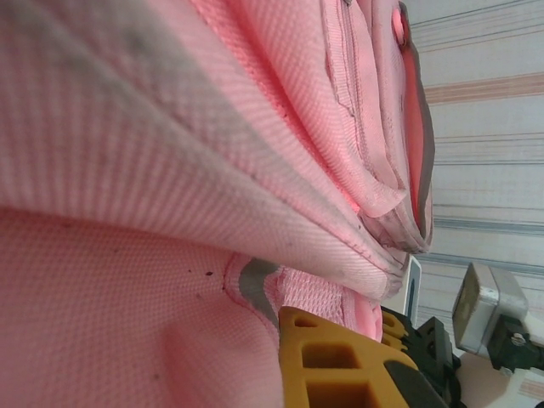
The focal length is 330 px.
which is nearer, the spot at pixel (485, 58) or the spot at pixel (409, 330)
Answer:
the spot at pixel (409, 330)
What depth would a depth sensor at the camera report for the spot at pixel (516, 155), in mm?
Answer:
It's 519 millimetres away.
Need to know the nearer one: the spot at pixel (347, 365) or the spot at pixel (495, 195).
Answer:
That's the spot at pixel (347, 365).
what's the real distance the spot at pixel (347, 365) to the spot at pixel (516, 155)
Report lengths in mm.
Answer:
I get 596 millimetres.
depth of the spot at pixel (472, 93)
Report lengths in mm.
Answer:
The spot at pixel (472, 93) sits about 530 millimetres away.
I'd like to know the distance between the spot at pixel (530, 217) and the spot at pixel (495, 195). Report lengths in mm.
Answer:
roughly 60 millimetres
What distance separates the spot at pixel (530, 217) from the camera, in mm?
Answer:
Roughly 528 millimetres.
